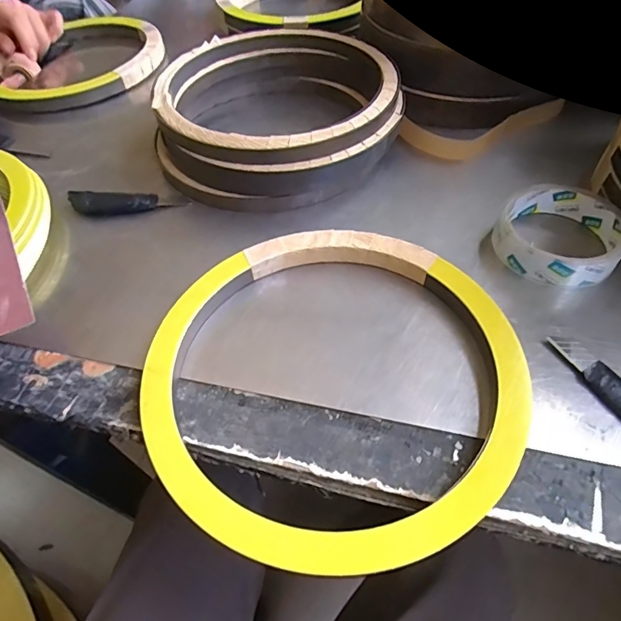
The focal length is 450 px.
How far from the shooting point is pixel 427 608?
385 mm

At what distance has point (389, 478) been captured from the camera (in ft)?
0.805

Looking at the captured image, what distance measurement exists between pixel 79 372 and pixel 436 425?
230mm

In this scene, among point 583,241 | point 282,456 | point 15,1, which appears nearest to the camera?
point 282,456

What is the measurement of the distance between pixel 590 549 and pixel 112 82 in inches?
23.81

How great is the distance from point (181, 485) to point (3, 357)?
0.555 ft

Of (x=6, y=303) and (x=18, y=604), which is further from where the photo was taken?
(x=18, y=604)

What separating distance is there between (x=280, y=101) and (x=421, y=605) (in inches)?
21.37

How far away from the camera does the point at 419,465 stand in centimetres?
24.9

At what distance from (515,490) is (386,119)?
1.001ft

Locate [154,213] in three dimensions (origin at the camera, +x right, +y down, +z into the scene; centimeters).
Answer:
(-13.8, -8.6, 39.7)

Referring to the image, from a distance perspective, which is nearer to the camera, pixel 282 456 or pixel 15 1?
pixel 282 456

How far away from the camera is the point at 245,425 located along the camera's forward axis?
0.882ft

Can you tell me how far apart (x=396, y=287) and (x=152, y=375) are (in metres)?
0.178

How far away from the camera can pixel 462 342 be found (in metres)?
0.295

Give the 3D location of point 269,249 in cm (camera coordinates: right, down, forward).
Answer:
(-3.0, -4.5, 33.4)

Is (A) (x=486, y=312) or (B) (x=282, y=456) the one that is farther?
(A) (x=486, y=312)

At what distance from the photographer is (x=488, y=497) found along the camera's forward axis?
219mm

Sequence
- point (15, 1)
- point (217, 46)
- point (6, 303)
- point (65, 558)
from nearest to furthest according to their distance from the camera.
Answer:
1. point (6, 303)
2. point (217, 46)
3. point (15, 1)
4. point (65, 558)

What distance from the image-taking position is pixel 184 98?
1.459ft

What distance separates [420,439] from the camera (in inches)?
10.14

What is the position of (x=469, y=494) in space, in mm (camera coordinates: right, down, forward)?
(78, 90, 220)

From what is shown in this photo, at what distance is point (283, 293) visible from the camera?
0.335 m
